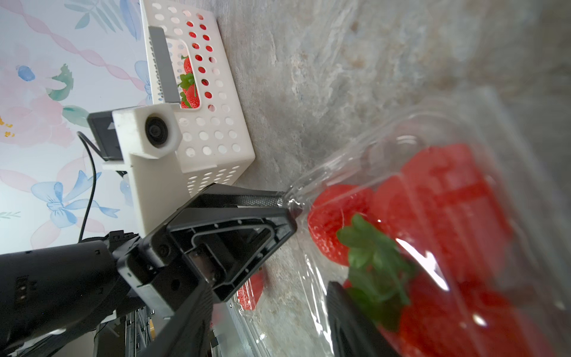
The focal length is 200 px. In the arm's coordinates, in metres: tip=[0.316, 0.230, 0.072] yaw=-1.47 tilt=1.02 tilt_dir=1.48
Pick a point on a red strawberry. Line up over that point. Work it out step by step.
Red strawberry: pixel (332, 213)
Spot straight below the gripper: (359, 247)
Gap right in the picture ≈ 0.004 m
Gap up in the picture ≈ 0.033 m
Picture right, in the arm's axes = (cos(yaw), sin(yaw)) = (cos(-1.47), sin(-1.47)) = (0.101, -0.995)
Picture up, in the arm's axes = (-sin(yaw), cos(yaw)) = (0.995, 0.101)
Move = gap right × picture right + gap up × picture up = 0.004 × (0.101, -0.995) + 0.033 × (0.995, 0.101) = (0.033, -0.001) m
New position = tip + move = (0.316, 0.230) + (0.033, -0.001) = (0.349, 0.229) m
Length of the move = √(0.033² + (-0.001)²) = 0.033 m
Lined up already (within 0.02 m)? 0.033 ≥ 0.02, so no
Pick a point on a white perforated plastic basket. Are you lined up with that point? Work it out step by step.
White perforated plastic basket: pixel (215, 153)
Spot straight below the gripper: (359, 247)
Gap right in the picture ≈ -0.136 m
Gap up in the picture ≈ 0.039 m
Picture right, in the arm's axes = (cos(yaw), sin(yaw)) = (cos(-1.47), sin(-1.47)) = (0.101, -0.995)
Picture up, in the arm's axes = (-sin(yaw), cos(yaw)) = (0.995, 0.101)
Move = gap right × picture right + gap up × picture up = -0.136 × (0.101, -0.995) + 0.039 × (0.995, 0.101) = (0.025, 0.139) m
New position = tip + move = (0.316, 0.230) + (0.025, 0.139) = (0.341, 0.369) m
Length of the move = √(0.025² + 0.139²) = 0.141 m
Lined up (within 0.02 m)? 0.141 ≥ 0.02, so no
